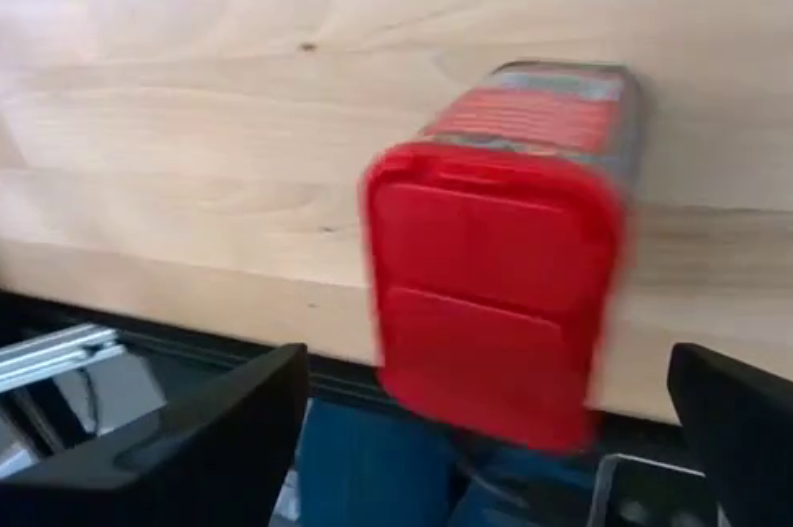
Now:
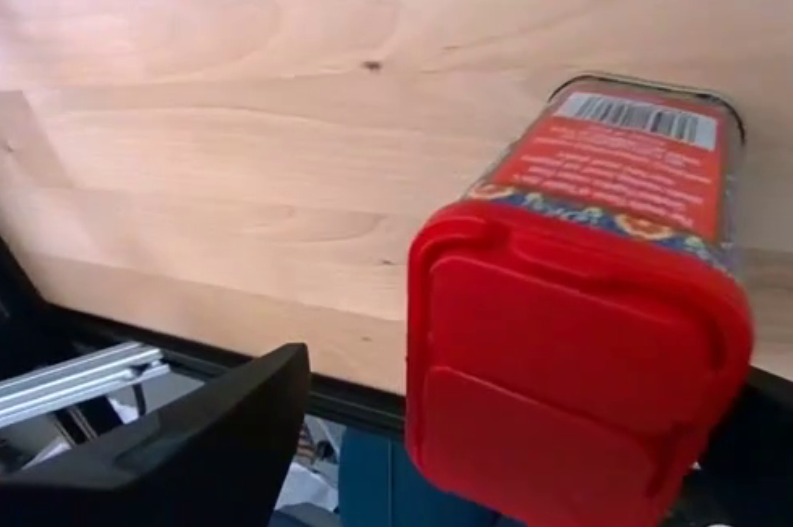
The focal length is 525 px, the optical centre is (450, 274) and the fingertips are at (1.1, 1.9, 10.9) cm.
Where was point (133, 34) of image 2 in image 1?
[91, 16]
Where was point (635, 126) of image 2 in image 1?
[546, 89]
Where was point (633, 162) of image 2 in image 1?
[540, 111]
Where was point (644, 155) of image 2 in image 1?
[550, 107]
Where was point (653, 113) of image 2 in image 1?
[563, 80]
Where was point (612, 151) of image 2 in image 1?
[524, 105]
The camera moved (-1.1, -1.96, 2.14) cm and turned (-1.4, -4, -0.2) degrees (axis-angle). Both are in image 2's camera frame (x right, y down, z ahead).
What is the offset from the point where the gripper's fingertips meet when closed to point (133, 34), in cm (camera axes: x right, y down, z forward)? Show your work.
Match in image 1: (91, 16)
Lens distortion: small
Without the rotation = (91, 16) rotated by (1.4, 4, 0.2) degrees = (139, 10)
Disparity in y = 10 - 34 = -24 px
Pixels from centre = 10 - 274 = -264 px
Depth = (focal length * move down - pixels from centre * move ahead) / disparity = (525 * (-1.96) - (-264) * 2.14) / (-24) = (-1029 - (-564.96)) / (-24) = -464.04 / (-24) = 19.3 cm
Right of the camera: about -11.8 cm
Down from the camera: about -9.0 cm
Offset = (right, down, depth) - fingertips = (-11.8, -9.0, 19.3) - (1.1, 1.9, 10.9) = (-12.9, -10.9, 8.4) cm
Between the fingers? no
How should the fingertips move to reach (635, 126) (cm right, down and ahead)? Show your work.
Match in image 1: (546, 89)
Lens distortion: small
Without the rotation = (546, 89) rotated by (1.4, 4, 0.2) degrees = (586, 72)
Disparity in y = 72 - 126 = -54 px
Pixels from centre = 72 - 274 = -202 px
Depth = (focal length * move down - pixels from centre * move ahead) / disparity = (525 * (-1.96) - (-202) * 2.14) / (-54) = (-1029 - (-432.28)) / (-54) = -596.72 / (-54) = 11.1 cm
Right of the camera = (x - centre x) * depth / focal length = (635 - 450) * 11.1 / 525 = 3.9 cm
Down from the camera = (y - centre y) * depth / focal length = (126 - 274) * 11.1 / 525 = -3.1 cm
Offset = (right, down, depth) - fingertips = (3.9, -3.1, 11.1) - (1.1, 1.9, 10.9) = (2.8, -5.0, 0.2) cm
Between the fingers? no
